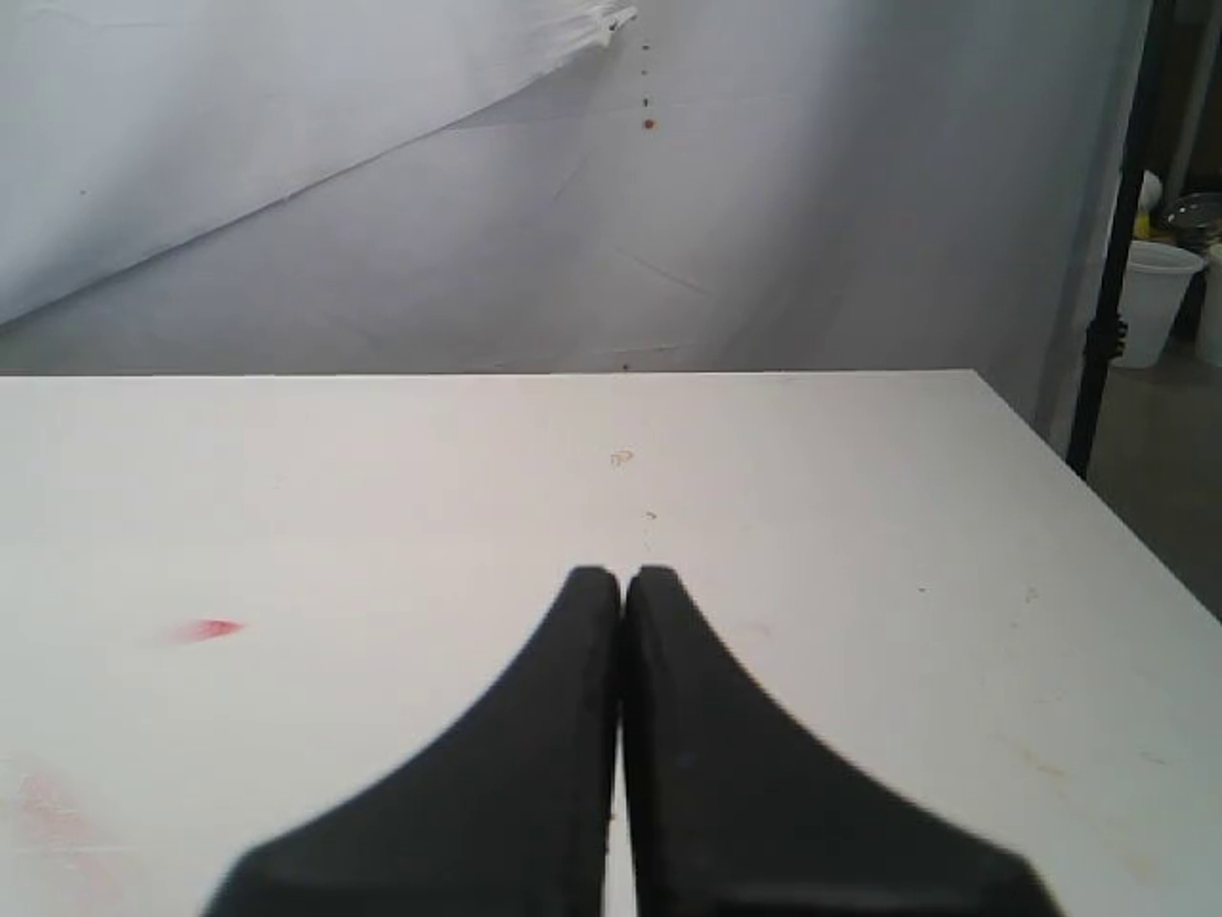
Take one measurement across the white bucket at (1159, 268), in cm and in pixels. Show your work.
True span ~ 36.4 cm
Edge pixels: (1144, 368), (1169, 246)
Span in pixels = sqrt((1169 - 1144)**2 + (368 - 246)**2) = 125 px
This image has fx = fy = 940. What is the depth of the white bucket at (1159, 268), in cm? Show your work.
Distance from the camera = focal length * true span / span in pixels = 940 * 36.4 / 125 = 273.7 cm
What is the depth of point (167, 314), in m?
0.962
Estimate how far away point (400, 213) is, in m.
0.936
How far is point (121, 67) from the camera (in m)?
0.856
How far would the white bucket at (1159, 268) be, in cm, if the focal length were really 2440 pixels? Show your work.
Distance from the camera = focal length * true span / span in pixels = 2440 * 36.4 / 125 = 710.5 cm
